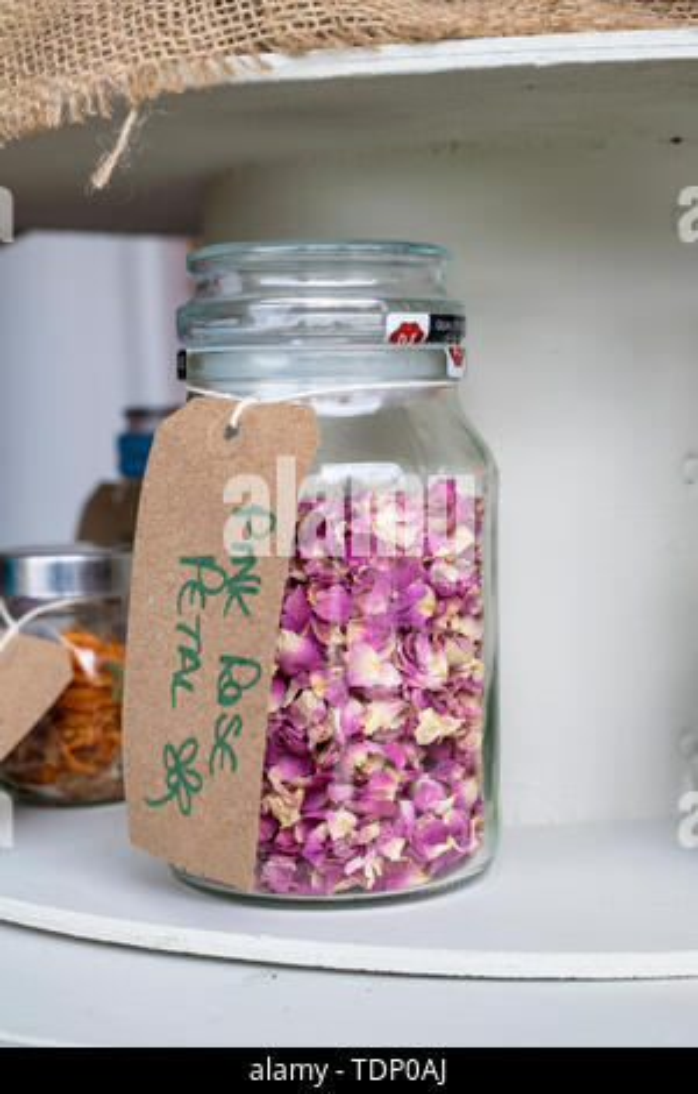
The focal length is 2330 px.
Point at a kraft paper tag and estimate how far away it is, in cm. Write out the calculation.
Pixel: (208, 627)
Edges: (184, 869), (231, 403)
Span in pixels = sqrt((231 - 184)^2 + (869 - 403)^2) = 468 px
Real span: about 12.7 cm
Distance from the camera = focal length * real span / span in pixels = 2330 * 12.7 / 468 = 63.2 cm
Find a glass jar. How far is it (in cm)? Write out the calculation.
Pixel: (366, 564)
Edges: (333, 243), (399, 890)
Span in pixels = sqrt((399 - 333)^2 + (890 - 243)^2) = 650 px
Real span: about 17.9 cm
Distance from the camera = focal length * real span / span in pixels = 2330 * 17.9 / 650 = 64.2 cm
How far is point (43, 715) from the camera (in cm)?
74.1
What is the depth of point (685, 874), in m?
0.669
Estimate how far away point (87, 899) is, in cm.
65.1
